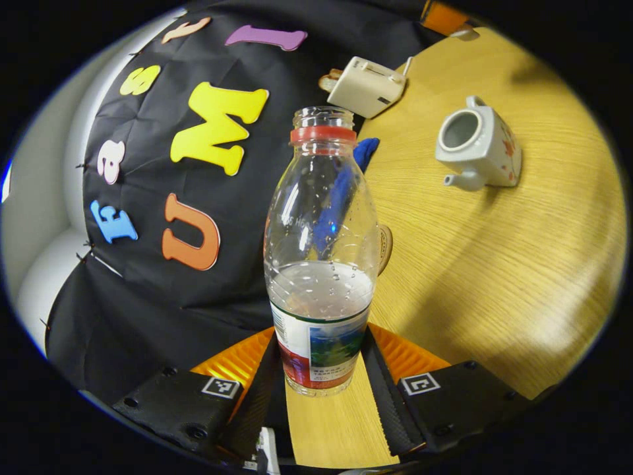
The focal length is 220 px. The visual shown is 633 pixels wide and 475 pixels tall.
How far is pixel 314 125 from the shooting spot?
87mm

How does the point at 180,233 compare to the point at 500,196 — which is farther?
the point at 180,233

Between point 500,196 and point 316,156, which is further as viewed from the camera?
point 500,196

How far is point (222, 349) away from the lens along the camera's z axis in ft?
2.239

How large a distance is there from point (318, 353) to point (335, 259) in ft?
0.210

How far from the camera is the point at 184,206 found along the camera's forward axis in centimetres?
64.5

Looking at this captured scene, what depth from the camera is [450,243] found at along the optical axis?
176 mm

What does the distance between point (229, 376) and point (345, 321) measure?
0.223 feet

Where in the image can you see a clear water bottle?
(320, 264)

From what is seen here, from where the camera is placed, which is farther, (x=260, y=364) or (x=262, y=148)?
(x=262, y=148)

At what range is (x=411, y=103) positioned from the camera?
0.346 meters

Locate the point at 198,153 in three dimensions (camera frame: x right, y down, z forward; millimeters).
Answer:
(-391, -316, 564)

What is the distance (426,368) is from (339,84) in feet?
1.767

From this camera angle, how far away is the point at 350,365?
116mm

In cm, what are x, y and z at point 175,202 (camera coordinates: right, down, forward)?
(-51.7, -14.9, 63.9)

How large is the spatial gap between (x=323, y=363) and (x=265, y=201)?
1.937 ft

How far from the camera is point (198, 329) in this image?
71.2 cm

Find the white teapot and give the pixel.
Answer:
[479, 148]

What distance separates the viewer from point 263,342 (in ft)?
0.378
